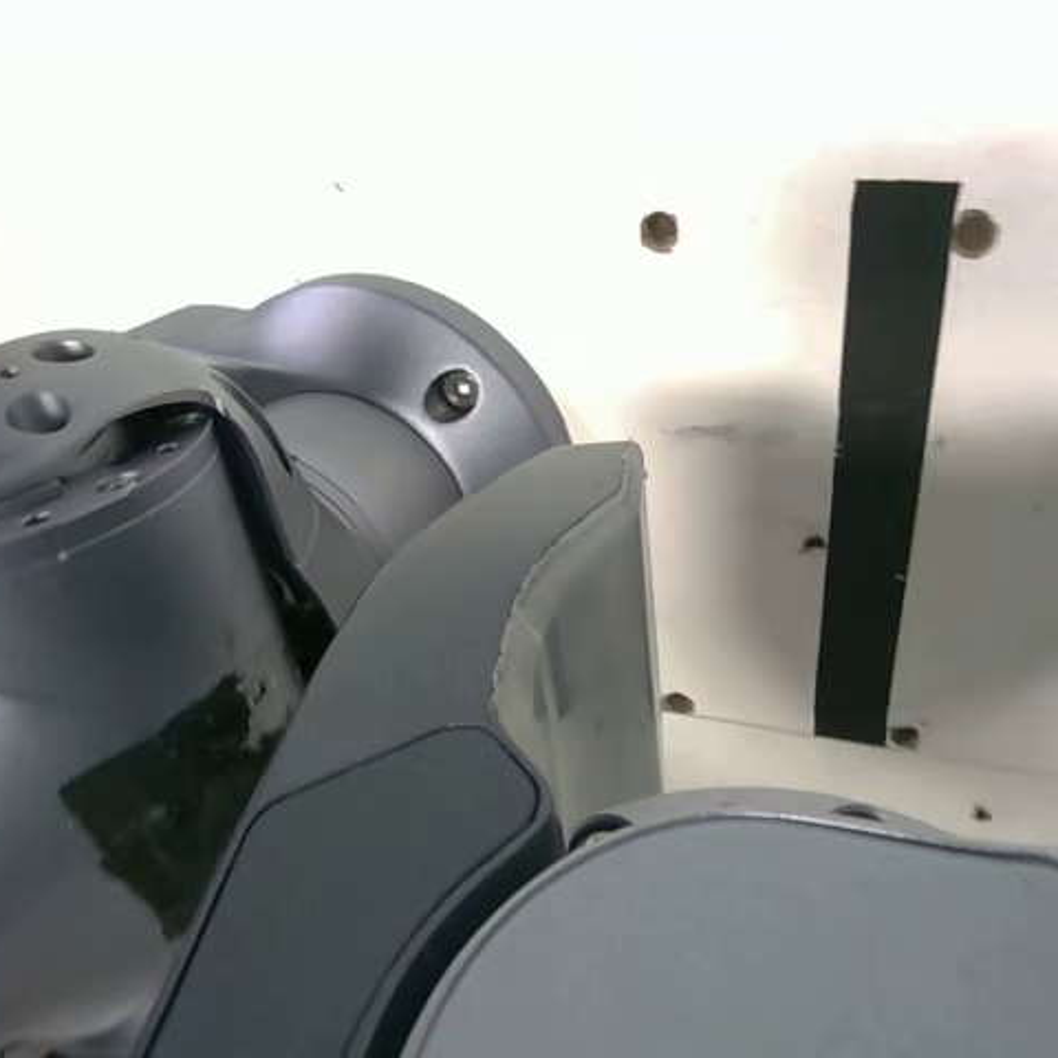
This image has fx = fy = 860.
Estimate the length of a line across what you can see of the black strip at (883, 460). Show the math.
True size ≈ 1.9 cm
Opposite edges: (837, 454), (920, 465)
Size in the image = √((920 - 837)² + (465 - 454)²) = 84 px
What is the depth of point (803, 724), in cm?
24.7
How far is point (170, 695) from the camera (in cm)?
12.7
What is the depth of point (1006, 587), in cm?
20.7
